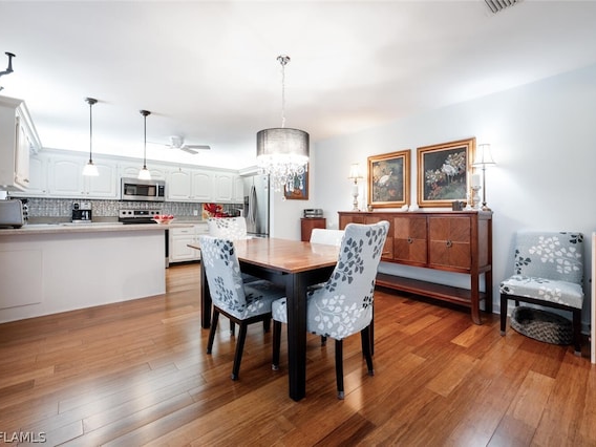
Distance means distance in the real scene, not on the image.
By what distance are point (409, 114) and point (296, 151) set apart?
2136 millimetres

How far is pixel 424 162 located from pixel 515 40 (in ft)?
5.16

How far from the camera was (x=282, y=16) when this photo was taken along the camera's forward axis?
1.80 metres

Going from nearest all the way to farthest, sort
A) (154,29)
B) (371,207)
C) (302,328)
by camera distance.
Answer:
1. (302,328)
2. (154,29)
3. (371,207)

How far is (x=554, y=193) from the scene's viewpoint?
2.52 m

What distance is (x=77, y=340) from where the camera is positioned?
236cm

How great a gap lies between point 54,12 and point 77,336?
2.42 m

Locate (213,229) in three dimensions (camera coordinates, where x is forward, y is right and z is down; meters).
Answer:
(3.20, -0.96, 0.06)

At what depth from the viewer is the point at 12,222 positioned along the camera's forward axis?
2737 mm

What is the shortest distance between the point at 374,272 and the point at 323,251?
528mm

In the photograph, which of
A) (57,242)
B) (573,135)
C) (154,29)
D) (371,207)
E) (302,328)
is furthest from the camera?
(371,207)

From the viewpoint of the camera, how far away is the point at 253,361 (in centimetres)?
201

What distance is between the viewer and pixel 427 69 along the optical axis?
2415 millimetres

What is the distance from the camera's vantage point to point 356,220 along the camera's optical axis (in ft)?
12.3

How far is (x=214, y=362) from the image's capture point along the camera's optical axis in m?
1.99

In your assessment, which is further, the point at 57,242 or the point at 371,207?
the point at 371,207

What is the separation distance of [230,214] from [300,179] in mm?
2329

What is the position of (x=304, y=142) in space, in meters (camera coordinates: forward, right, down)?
(2.31, 0.06, -0.68)

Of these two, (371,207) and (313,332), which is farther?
(371,207)

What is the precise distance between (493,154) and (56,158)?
6558 millimetres

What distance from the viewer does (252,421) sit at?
1.43 m

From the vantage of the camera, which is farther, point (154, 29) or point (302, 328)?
point (154, 29)

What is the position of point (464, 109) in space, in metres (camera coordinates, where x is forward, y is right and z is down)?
(3.10, 1.92, -1.31)
